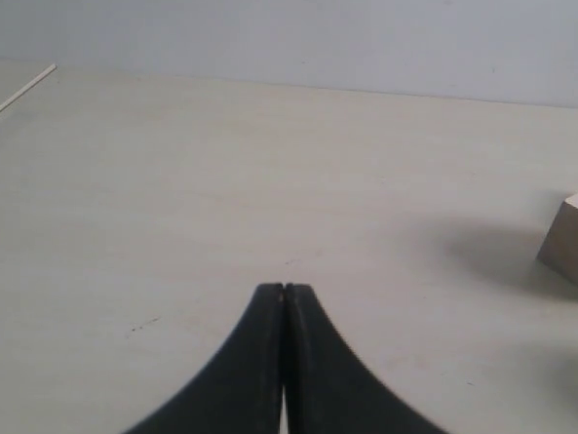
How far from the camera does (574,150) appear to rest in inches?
20.10

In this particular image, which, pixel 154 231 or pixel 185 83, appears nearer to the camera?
pixel 154 231

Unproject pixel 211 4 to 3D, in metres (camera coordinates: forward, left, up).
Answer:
(0.546, 0.089, 0.246)

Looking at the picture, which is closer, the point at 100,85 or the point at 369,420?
the point at 369,420

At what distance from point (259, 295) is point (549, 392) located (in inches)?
9.78

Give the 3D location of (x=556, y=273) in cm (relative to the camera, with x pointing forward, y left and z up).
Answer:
(36.2, -19.7, -4.1)

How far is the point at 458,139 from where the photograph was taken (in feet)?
1.705

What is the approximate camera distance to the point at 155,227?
1.232 feet

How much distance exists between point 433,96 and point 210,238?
0.379 metres

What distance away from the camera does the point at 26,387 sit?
0.268 metres

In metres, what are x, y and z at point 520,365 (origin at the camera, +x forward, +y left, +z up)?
(0.298, -0.139, -0.089)

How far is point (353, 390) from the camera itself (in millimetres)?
74

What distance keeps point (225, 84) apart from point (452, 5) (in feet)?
0.926

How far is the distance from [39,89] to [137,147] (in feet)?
0.633

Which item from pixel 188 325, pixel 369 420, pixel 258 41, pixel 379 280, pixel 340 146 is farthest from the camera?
pixel 258 41

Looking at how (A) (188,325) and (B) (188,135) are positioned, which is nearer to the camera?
(A) (188,325)

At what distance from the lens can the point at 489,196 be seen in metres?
0.437

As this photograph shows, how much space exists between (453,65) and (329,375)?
57.5cm

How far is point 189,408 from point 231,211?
33.4 centimetres

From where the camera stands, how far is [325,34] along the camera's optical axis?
1.846ft

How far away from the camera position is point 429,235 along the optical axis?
1.277 feet

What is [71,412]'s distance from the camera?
0.258 m

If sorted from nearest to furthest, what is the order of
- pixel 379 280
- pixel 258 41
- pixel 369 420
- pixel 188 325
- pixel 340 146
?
pixel 369 420, pixel 188 325, pixel 379 280, pixel 340 146, pixel 258 41
